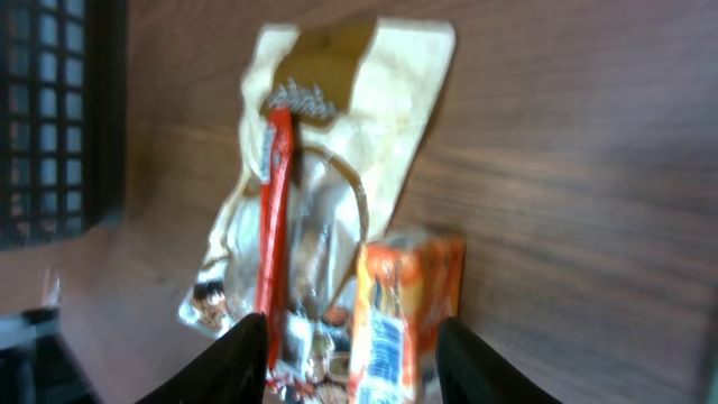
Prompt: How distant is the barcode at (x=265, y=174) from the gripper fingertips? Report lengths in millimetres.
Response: 131mm

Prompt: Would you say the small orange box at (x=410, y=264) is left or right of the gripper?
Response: right

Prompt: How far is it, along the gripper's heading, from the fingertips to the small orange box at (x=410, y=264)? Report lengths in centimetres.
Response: 4.1cm

